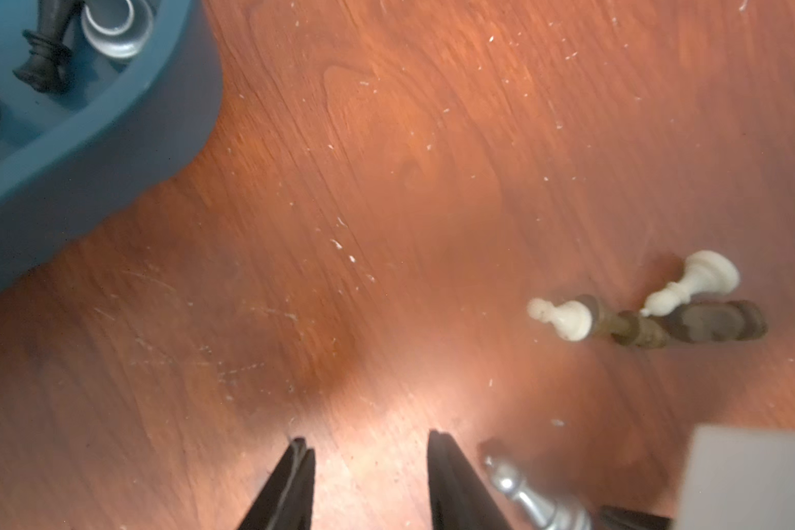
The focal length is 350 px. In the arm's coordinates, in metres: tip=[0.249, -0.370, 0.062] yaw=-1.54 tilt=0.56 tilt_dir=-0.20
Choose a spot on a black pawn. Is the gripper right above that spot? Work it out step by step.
Black pawn: at (40, 71)
Spot straight below the gripper: (359, 383)
Error right in the picture: about -0.115 m
Error up in the picture: about 0.111 m
Picture right, in the arm's axes = (cos(yaw), sin(yaw)) = (cos(-1.54), sin(-1.54)) = (0.031, -1.000)
Picture up, in the arm's axes = (-sin(yaw), cos(yaw)) = (1.000, 0.031)
Move = error right * picture right + error up * picture up = -0.115 * (0.031, -1.000) + 0.111 * (1.000, 0.031) = (0.107, 0.118) m
Target = tip + move = (0.249, -0.370) + (0.107, 0.118) = (0.356, -0.252) m
Length of the move = sqrt(0.107^2 + 0.118^2) = 0.159 m
Lined up (within 0.02 m)? 0.159 >= 0.02, so no
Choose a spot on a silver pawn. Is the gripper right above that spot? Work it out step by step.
Silver pawn: at (116, 18)
Spot straight below the gripper: (359, 383)
Error right in the picture: about -0.086 m
Error up in the picture: about 0.126 m
Picture right, in the arm's axes = (cos(yaw), sin(yaw)) = (cos(-1.54), sin(-1.54)) = (0.031, -1.000)
Picture up, in the arm's axes = (-sin(yaw), cos(yaw)) = (1.000, 0.031)
Move = error right * picture right + error up * picture up = -0.086 * (0.031, -1.000) + 0.126 * (1.000, 0.031) = (0.123, 0.090) m
Target = tip + move = (0.249, -0.370) + (0.123, 0.090) = (0.372, -0.280) m
Length of the move = sqrt(0.123^2 + 0.090^2) = 0.152 m
Lined up (within 0.02 m)? 0.152 >= 0.02, so no
